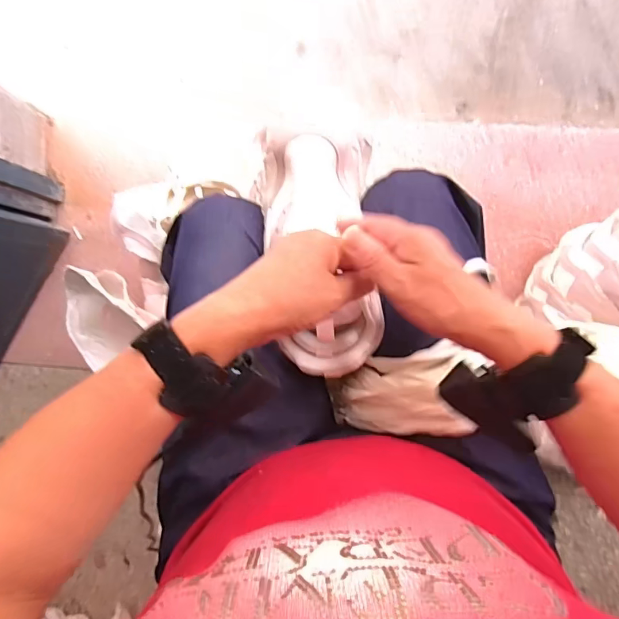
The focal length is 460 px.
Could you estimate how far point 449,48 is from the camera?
2.790ft

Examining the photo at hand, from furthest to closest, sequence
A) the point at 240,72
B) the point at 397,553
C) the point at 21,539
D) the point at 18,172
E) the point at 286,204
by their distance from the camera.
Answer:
the point at 240,72 → the point at 18,172 → the point at 286,204 → the point at 21,539 → the point at 397,553

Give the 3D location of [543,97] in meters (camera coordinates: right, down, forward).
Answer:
(0.437, -0.396, 0.834)

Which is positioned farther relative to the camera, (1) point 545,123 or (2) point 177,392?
(1) point 545,123

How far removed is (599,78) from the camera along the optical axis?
82.2 centimetres

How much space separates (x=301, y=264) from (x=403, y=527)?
15.7 centimetres

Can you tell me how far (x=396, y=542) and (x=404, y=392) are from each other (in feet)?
0.62

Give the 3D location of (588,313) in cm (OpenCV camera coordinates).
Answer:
(43.3, 0.6, 69.2)

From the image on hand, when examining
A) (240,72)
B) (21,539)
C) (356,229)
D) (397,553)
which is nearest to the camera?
(397,553)

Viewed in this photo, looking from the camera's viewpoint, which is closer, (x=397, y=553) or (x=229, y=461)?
(x=397, y=553)

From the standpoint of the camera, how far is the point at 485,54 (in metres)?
0.84

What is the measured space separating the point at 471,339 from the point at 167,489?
307 millimetres

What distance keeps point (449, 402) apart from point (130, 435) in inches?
7.99

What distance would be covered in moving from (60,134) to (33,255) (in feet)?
0.81

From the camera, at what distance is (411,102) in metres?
0.85

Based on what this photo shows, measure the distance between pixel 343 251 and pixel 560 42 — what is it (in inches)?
32.71

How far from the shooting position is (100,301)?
0.71 meters

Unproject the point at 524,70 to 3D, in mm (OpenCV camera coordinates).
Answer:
(404, -448, 839)

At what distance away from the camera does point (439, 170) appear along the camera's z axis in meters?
0.83

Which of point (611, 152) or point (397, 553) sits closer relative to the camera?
point (397, 553)

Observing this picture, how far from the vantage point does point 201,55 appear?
2.974 feet

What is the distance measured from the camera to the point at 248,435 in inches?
16.19

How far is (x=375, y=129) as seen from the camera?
83.6 centimetres
